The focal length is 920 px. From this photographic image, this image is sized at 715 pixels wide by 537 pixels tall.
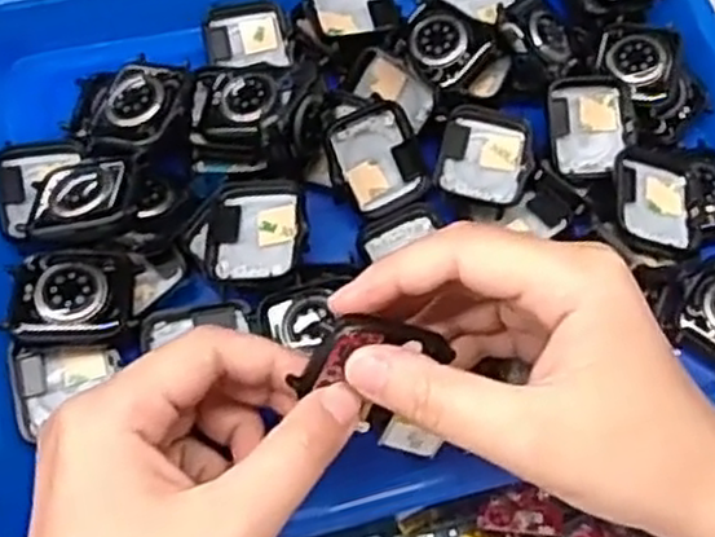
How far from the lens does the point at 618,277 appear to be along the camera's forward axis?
0.844 ft

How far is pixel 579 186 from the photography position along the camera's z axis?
1.221ft

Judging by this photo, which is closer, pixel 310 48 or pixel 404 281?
pixel 404 281

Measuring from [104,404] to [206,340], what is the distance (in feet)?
0.11

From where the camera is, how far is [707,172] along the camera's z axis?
1.209 feet

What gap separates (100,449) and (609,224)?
19.9cm

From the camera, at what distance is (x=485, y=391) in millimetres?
261

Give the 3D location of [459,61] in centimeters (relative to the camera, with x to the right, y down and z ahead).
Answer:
(4.2, -8.6, 37.7)

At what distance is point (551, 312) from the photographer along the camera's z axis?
26.1 cm

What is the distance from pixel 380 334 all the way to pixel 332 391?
0.071 ft

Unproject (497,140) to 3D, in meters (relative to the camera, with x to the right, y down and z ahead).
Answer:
(0.058, -0.053, 0.379)

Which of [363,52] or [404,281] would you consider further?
[363,52]

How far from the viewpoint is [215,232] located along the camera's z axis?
35.9 cm

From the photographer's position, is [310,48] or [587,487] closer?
[587,487]

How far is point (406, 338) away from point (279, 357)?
4.0 centimetres

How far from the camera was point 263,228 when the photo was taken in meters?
0.36

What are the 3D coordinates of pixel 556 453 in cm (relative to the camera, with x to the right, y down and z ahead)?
(5.5, 5.1, 25.9)

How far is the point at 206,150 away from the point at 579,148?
6.00 inches

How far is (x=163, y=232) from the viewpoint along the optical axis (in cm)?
35.5

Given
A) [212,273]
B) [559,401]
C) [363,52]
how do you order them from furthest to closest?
[363,52], [212,273], [559,401]

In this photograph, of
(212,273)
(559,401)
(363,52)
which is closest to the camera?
(559,401)

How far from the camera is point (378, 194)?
0.37 meters

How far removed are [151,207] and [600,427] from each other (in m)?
0.19
